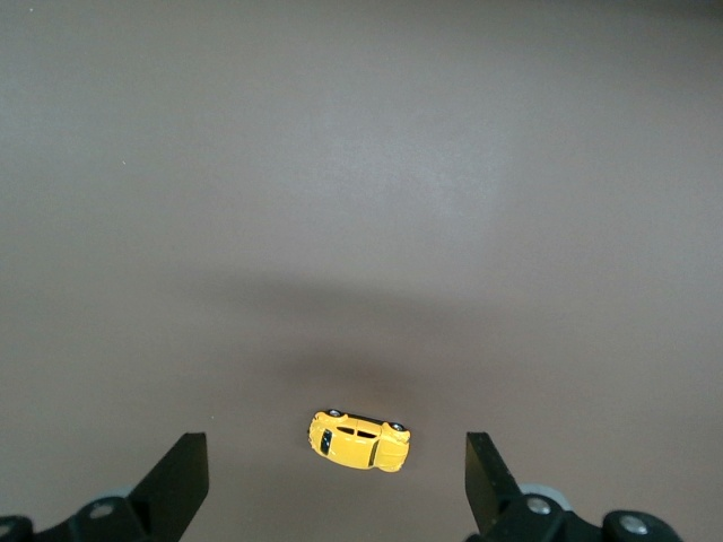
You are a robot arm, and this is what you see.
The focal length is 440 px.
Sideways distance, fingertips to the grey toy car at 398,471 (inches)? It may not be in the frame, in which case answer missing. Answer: missing
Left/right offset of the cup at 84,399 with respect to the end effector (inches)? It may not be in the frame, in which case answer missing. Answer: missing
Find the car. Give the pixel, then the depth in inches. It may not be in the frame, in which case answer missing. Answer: 359,440, 17.2 inches
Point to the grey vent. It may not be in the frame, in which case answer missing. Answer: missing
